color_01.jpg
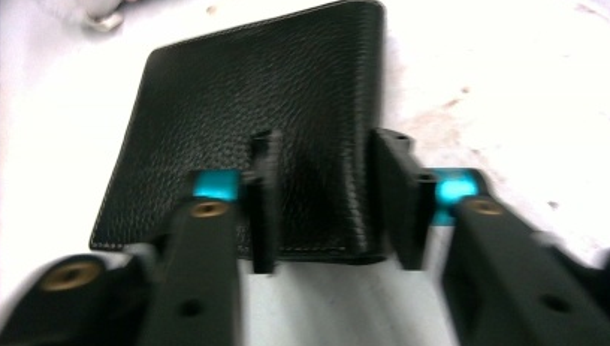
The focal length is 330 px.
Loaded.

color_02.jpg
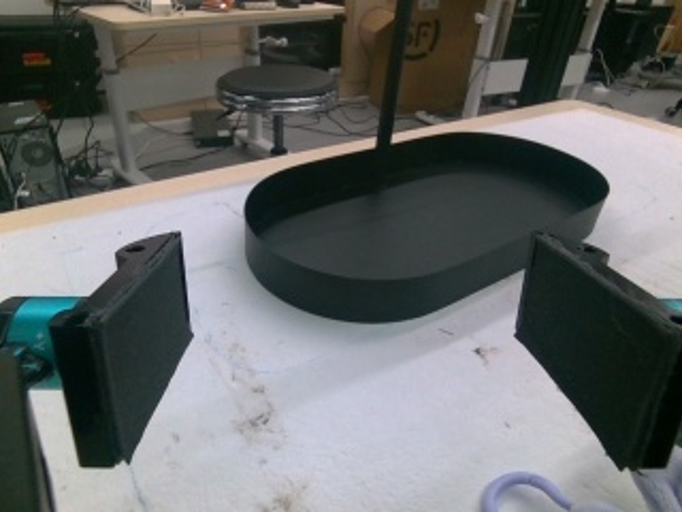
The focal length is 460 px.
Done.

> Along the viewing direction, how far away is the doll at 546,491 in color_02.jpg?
It's about 18.3 centimeters away.
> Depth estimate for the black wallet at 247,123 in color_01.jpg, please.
That's 11.5 centimeters.
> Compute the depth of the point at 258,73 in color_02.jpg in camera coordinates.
Around 120.1 centimeters.
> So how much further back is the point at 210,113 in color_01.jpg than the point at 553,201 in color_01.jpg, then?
Depth difference is 2.8 centimeters.
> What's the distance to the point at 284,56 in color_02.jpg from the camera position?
It's about 271.5 centimeters away.
